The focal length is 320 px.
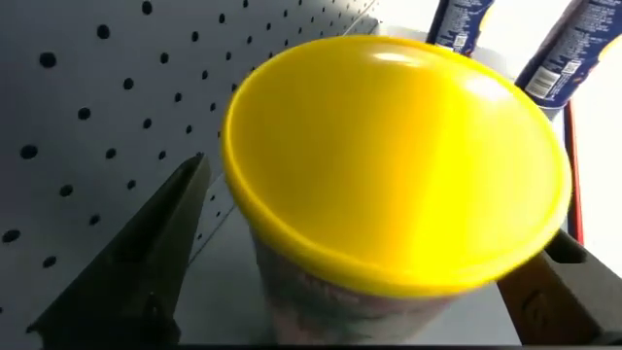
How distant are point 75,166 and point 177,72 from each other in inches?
2.87

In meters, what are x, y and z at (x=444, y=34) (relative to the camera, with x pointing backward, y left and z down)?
(-0.402, -0.168, -0.184)

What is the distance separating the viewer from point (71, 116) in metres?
0.139

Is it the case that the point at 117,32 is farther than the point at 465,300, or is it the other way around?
the point at 465,300

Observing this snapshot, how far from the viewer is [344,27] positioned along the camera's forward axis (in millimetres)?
395

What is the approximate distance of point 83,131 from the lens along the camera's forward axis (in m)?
0.146

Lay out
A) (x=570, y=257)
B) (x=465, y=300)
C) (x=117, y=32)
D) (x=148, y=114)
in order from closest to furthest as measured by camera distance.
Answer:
(x=570, y=257)
(x=117, y=32)
(x=148, y=114)
(x=465, y=300)

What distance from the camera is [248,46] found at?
229mm

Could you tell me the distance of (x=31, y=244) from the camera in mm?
146

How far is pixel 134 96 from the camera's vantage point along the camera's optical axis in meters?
0.163

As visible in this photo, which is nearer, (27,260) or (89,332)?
(89,332)

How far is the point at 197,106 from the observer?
0.681 ft

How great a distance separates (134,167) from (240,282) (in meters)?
0.127

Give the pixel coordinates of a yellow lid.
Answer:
(398, 155)

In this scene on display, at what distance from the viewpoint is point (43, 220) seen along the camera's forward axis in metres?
0.146

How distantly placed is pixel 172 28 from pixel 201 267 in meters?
0.184

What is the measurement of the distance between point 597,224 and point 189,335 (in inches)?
14.92

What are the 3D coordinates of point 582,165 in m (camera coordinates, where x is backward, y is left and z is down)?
(-0.351, -0.299, -0.016)
